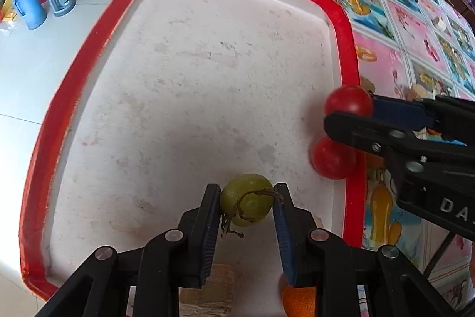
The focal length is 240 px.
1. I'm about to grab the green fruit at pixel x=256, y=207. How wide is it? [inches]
1.0 in
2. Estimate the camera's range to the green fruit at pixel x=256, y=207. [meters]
0.108 m
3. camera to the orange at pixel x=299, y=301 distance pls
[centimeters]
10.8 cm
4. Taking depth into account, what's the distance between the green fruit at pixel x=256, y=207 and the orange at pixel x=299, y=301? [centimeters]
6.7 cm
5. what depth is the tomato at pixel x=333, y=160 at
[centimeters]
15.0 cm
